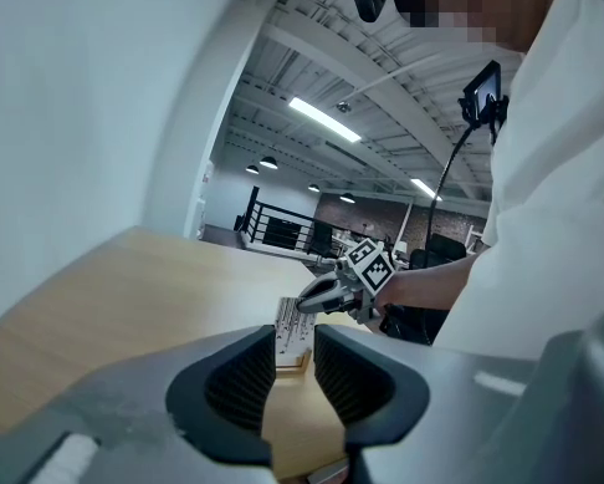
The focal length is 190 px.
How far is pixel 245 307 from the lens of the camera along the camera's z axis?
550 mm

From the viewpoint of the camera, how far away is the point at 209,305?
48.7cm

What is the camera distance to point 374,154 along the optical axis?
4201 millimetres

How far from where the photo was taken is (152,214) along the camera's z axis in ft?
3.307

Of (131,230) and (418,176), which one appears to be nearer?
(131,230)

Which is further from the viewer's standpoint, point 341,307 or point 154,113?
point 154,113

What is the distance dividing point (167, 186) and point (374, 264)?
1.273 meters

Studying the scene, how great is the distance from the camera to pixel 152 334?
0.304m

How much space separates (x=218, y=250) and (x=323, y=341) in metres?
0.936

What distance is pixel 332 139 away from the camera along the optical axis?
12.771 ft

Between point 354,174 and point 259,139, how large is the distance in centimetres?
281.1

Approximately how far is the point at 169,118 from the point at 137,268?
0.921 metres

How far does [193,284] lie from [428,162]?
487.0 centimetres

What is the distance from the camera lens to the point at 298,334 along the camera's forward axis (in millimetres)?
376

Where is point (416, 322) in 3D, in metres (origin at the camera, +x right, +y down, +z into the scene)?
(0.881, 0.623, 1.280)

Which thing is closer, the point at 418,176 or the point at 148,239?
the point at 148,239

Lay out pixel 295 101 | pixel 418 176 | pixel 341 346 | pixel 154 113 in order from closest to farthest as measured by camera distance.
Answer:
pixel 341 346 < pixel 154 113 < pixel 295 101 < pixel 418 176

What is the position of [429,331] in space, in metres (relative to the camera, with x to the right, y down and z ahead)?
(1.014, 0.717, 1.284)

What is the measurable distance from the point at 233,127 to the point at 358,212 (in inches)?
164.13

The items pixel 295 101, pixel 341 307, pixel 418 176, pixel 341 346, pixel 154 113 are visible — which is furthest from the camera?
pixel 418 176

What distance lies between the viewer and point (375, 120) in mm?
2881

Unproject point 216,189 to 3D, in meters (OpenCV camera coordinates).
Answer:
(-2.367, -1.448, 4.774)

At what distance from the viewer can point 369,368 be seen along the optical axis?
2.71 inches
